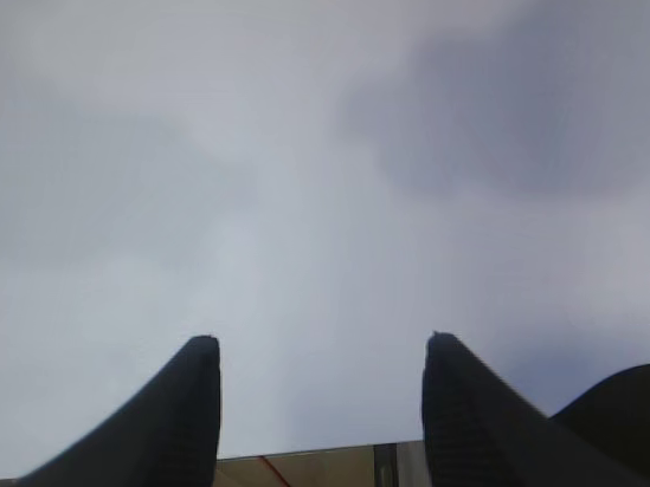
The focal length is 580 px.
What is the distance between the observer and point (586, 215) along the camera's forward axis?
0.243 meters

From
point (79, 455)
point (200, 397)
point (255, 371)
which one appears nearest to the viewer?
point (79, 455)

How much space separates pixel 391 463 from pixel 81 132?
0.204 m

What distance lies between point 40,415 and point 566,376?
0.757 ft

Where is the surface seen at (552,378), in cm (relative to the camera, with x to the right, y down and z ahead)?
(9.7, 5.7, 25.4)

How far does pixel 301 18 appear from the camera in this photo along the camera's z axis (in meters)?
0.235

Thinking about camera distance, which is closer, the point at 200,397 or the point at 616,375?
the point at 200,397

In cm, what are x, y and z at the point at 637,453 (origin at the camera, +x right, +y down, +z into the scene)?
(13.3, 8.9, 25.7)

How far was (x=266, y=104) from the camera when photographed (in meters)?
0.240

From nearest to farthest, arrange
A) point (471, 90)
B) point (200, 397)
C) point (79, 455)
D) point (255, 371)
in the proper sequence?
point (79, 455), point (200, 397), point (471, 90), point (255, 371)

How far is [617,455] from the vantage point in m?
0.257

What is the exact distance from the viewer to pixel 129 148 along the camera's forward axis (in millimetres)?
244

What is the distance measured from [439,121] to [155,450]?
0.629 ft

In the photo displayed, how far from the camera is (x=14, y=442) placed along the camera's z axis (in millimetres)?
265

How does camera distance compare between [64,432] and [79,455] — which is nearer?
[79,455]

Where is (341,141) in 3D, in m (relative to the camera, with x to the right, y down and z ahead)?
(0.007, -0.043, 0.241)

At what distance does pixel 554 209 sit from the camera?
0.798ft

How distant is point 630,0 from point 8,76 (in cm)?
25.4

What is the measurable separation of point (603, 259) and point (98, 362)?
0.721 ft

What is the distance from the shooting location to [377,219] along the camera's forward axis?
0.806 ft

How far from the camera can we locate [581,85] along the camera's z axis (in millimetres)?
236

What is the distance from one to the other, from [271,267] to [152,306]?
5.5 cm

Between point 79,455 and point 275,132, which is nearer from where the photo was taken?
point 79,455
